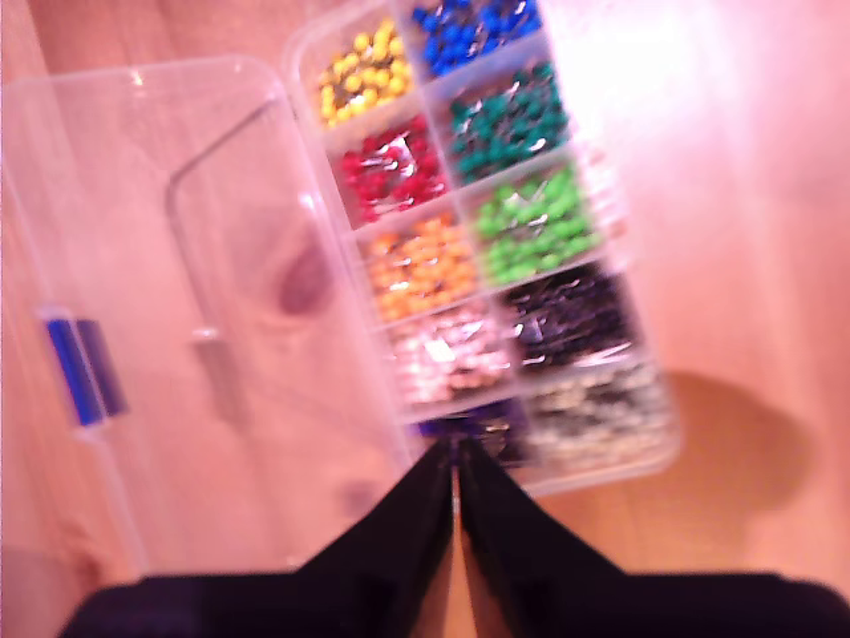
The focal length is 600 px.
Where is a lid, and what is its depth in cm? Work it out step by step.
Pixel: (173, 206)
Edges: (116, 69), (283, 562)
Size in pixels = sqrt((283 - 116)^2 + (562 - 69)^2) = 521 px
Actual size ≈ 16.2 cm
Depth = focal length * actual size / size in pixels = 600 * 16.2 / 521 = 18.7 cm
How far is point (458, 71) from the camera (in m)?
0.141
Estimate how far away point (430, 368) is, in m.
0.160
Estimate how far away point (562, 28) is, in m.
0.146
